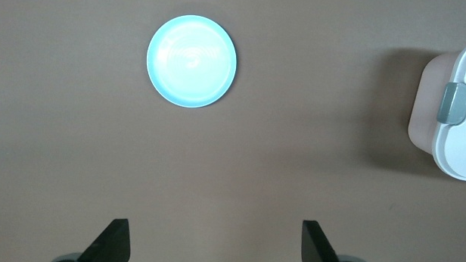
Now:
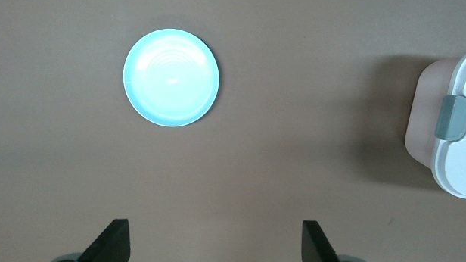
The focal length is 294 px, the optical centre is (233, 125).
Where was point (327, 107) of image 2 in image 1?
[336, 94]
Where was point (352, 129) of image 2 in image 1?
[359, 117]
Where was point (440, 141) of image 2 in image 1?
[441, 125]
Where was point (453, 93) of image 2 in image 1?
[455, 80]
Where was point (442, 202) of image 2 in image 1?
[441, 190]
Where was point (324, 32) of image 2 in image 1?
[336, 24]
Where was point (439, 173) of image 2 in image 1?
[440, 155]
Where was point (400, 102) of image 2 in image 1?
[405, 93]
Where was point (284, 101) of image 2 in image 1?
[296, 87]
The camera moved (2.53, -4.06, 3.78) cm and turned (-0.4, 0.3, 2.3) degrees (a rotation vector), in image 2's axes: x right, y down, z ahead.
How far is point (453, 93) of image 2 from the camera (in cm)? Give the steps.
In image 1: (455, 80)
Lens distortion: small
Without the rotation = (455, 80) rotated by (0.4, -0.3, -2.3) degrees = (451, 69)
Disparity in y = 69 - 93 = -24 px
Pixels from centre = 69 - 125 = -56 px
Depth = (focal length · move down - pixels from centre · move ahead) / disparity = (294 · (-4.06) - (-56) · 3.78) / (-24) = (-1193.64 - (-211.68)) / (-24) = -981.96 / (-24) = 40.9 cm
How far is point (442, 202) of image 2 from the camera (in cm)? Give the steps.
In image 1: (441, 190)
Lens distortion: small
Without the rotation = (441, 190) rotated by (0.4, -0.3, -2.3) degrees = (441, 179)
Disparity in y = 179 - 202 = -23 px
Pixels from centre = 179 - 125 = 54 px
Depth = (focal length · move down - pixels from centre · move ahead) / disparity = (294 · (-4.06) - 54 · 3.78) / (-23) = (-1193.64 - 204.12) / (-23) = -1397.76 / (-23) = 60.8 cm
